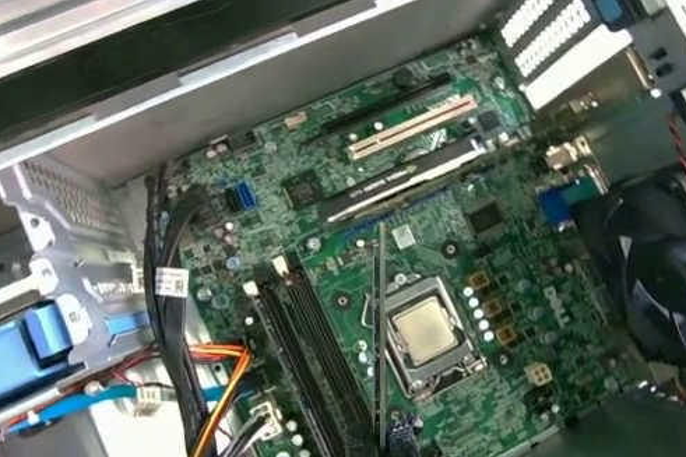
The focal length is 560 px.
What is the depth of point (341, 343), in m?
0.334
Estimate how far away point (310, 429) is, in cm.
31.3
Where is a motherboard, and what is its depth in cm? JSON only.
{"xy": [505, 345], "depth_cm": 34.1}
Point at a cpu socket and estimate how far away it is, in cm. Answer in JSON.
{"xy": [433, 354], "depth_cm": 33.3}
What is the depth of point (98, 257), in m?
0.260
